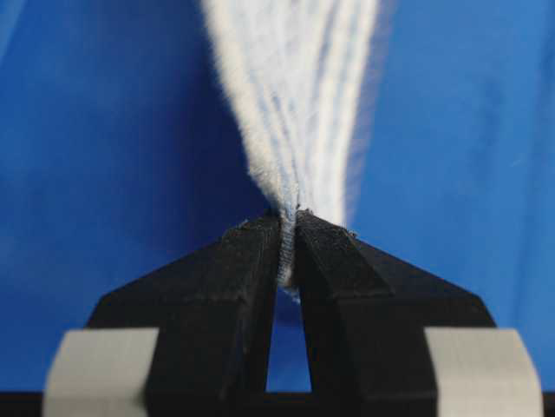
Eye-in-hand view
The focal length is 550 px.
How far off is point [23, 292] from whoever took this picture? around 9.4in
